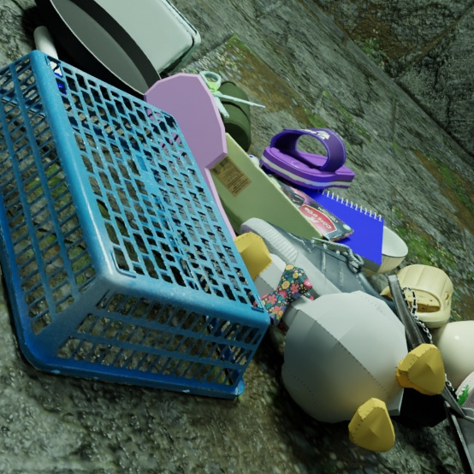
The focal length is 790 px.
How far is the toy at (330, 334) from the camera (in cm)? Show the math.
Opposite edges: (244, 231), (434, 395)
Actual span parallel to the image plane ≈ 27.3 cm
Span in pixels = √((434 − 244)² + (395 − 231)²) = 251 px
Distance = focal length × actual span / span in pixels = 790 × 27.3 / 251 = 85.9 cm
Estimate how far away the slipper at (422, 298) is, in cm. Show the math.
Opposite edges: (429, 265), (429, 327)
Actual span parallel to the image plane ≈ 9.7 cm
Span in pixels = 327 − 265 = 62 px
Distance = focal length × actual span / span in pixels = 790 × 9.7 / 62 = 123.6 cm
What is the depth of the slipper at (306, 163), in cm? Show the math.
Opposite edges: (260, 161), (346, 158)
Actual span parallel to the image plane ≈ 13.7 cm
Span in pixels = √((346 − 260)² + (161 − 158)²) = 86 px
Distance = focal length × actual span / span in pixels = 790 × 13.7 / 86 = 125.8 cm
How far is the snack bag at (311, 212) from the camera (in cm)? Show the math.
Opposite edges: (269, 177), (348, 236)
Actual span parallel to the image plane ≈ 14.1 cm
Span in pixels = √((348 − 269)² + (236 − 177)²) = 99 px
Distance = focal length × actual span / span in pixels = 790 × 14.1 / 99 = 112.5 cm
